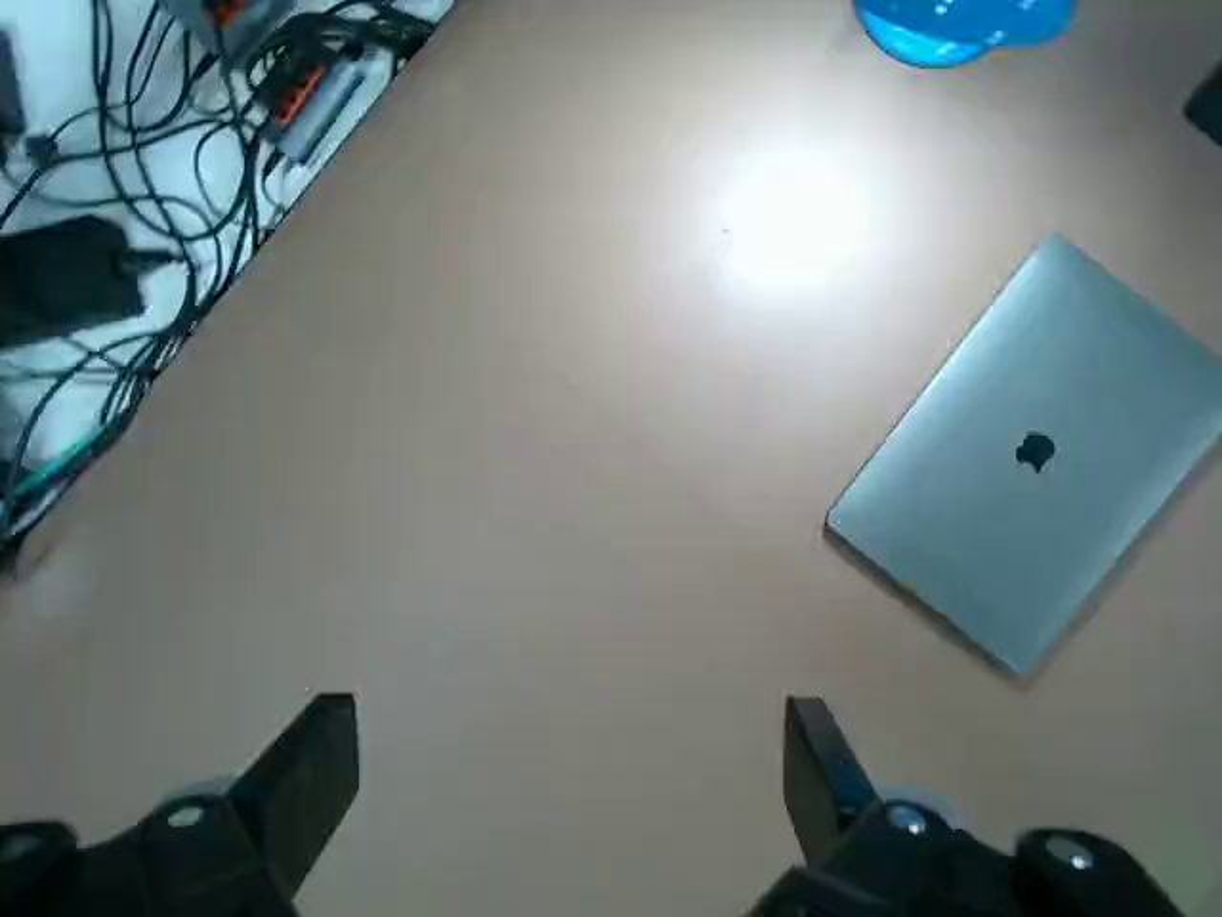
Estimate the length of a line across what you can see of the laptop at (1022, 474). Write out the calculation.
Physical size ≈ 30.6 cm
Opposite edges: (922, 603), (1154, 307)
Size in pixels = √((1154 - 922)² + (603 - 307)²) = 376 px
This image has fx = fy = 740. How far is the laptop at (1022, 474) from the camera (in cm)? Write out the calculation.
Depth = focal length × physical size / size in pixels = 740 × 30.6 / 376 = 60.2 cm
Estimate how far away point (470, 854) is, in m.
0.629
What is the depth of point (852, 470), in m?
0.615
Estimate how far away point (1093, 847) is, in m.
0.089
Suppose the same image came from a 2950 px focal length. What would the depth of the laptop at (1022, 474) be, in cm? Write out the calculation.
Depth = focal length × physical size / size in pixels = 2950 × 30.6 / 376 = 240.1 cm
